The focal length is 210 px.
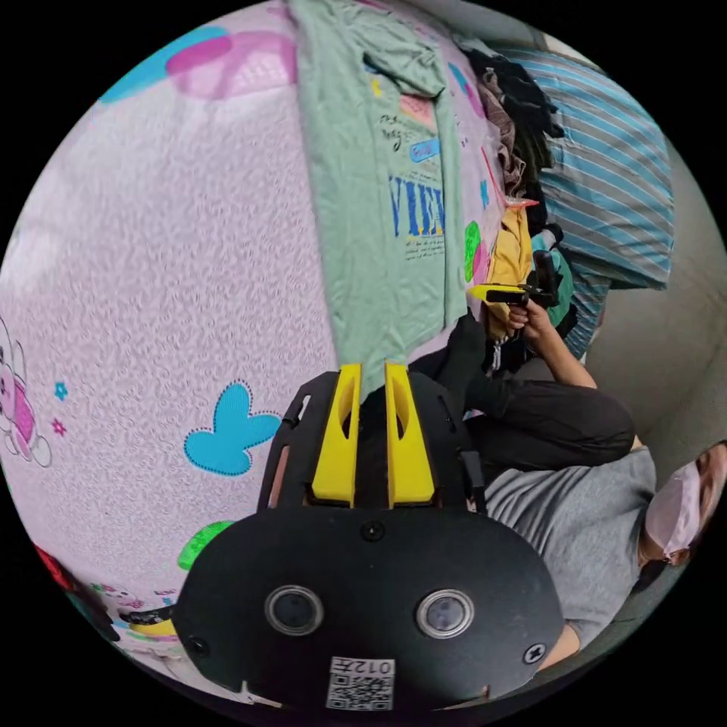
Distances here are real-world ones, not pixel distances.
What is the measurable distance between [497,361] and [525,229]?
0.582m

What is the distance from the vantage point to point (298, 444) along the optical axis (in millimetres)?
76

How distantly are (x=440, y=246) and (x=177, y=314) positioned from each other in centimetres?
38.0

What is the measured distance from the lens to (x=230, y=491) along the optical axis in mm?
190

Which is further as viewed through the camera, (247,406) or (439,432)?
(247,406)

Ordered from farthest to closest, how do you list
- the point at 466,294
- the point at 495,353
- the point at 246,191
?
the point at 495,353 → the point at 466,294 → the point at 246,191

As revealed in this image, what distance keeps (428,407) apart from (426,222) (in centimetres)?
31.2

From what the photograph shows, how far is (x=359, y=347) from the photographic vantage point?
26.7 centimetres

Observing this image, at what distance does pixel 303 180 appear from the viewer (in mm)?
144

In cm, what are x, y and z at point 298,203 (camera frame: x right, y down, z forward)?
(-6.1, -14.8, 15.2)

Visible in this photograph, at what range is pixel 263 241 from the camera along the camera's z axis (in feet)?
0.481

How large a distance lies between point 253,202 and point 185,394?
16.5 centimetres

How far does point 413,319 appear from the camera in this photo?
33.3cm

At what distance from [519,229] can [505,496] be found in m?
0.894

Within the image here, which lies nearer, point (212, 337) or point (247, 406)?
point (212, 337)

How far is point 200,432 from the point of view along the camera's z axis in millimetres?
154

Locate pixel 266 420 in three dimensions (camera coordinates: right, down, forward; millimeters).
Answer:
(-104, 54, 205)

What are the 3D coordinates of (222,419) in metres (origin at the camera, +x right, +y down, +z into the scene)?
(-0.133, 0.047, 0.168)

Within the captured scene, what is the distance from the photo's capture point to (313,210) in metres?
0.164

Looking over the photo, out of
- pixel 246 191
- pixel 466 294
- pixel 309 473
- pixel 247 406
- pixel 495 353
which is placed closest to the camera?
pixel 309 473

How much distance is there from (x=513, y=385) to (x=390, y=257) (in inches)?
16.05

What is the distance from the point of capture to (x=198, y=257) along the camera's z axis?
115 millimetres

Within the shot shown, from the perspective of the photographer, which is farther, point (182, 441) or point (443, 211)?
point (443, 211)
